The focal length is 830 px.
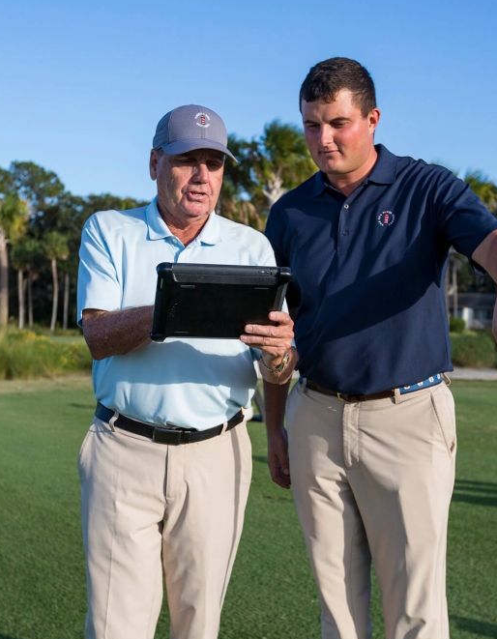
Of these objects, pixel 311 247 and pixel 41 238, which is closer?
pixel 311 247

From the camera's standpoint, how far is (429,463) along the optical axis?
8.78ft

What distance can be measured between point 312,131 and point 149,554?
1498 mm

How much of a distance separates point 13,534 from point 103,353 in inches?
134

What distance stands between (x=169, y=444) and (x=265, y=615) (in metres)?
1.82

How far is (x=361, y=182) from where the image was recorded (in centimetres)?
286

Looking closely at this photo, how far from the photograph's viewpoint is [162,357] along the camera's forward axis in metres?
2.60

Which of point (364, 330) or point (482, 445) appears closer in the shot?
point (364, 330)

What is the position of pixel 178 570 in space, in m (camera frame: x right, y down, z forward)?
(-0.23, 0.81, 2.67)

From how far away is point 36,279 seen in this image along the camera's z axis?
7066 cm

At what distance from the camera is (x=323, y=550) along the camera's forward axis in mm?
2789

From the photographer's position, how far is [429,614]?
2.63 m

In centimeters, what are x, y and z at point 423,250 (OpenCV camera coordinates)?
(57, -23, 270)

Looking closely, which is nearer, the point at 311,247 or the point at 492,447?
the point at 311,247

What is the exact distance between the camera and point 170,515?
2.66m

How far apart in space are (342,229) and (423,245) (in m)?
0.28

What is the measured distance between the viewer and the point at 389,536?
8.81ft

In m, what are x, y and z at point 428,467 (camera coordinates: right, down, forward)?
(0.58, 0.48, 2.67)

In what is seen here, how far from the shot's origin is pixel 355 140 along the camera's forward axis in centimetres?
278

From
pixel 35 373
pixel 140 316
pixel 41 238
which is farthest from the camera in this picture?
pixel 41 238

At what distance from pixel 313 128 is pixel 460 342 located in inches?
959

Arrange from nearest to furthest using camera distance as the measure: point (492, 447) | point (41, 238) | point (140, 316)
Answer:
point (140, 316) → point (492, 447) → point (41, 238)

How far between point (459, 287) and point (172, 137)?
77.7 meters
